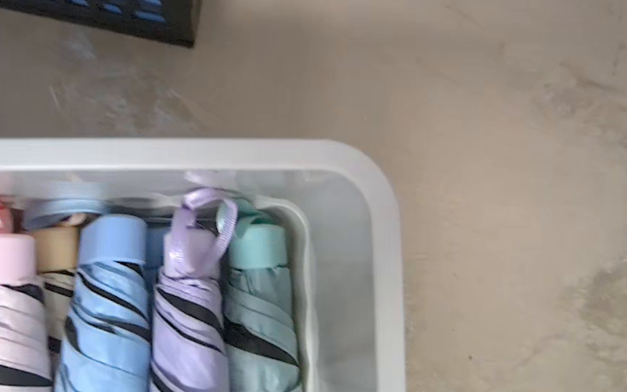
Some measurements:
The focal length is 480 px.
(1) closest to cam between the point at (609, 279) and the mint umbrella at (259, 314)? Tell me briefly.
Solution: Going with the mint umbrella at (259, 314).
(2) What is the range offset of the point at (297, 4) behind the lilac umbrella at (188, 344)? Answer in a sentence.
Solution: The point at (297, 4) sits 12.6 centimeters further back.
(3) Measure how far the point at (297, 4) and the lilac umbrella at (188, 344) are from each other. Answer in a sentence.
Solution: It comes to 23.6 centimeters.
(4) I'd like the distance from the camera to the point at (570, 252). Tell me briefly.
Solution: About 37.8 centimeters.
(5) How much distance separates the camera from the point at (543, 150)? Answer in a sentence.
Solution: The depth is 38.0 centimeters.
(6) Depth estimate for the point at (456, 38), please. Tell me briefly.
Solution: Approximately 37.4 centimeters.
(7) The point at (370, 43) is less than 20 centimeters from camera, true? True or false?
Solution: False
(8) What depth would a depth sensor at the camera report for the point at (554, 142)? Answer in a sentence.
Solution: It's roughly 38.2 centimeters from the lens.
